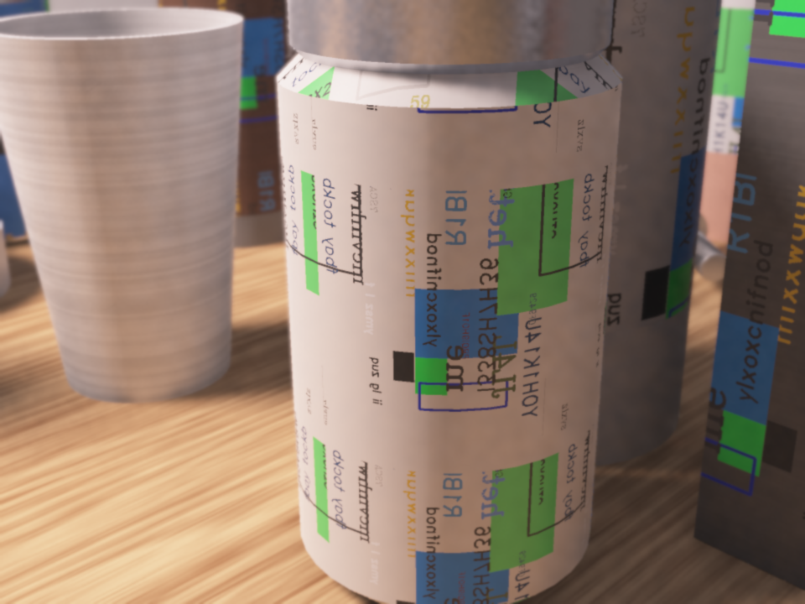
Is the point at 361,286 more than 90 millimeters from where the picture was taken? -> yes
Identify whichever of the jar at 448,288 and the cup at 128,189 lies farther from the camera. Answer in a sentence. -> The cup is the more distant one.
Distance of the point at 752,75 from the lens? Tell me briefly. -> Estimated at 208 millimeters.
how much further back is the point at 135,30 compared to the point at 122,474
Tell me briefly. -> Something like 56 millimeters.
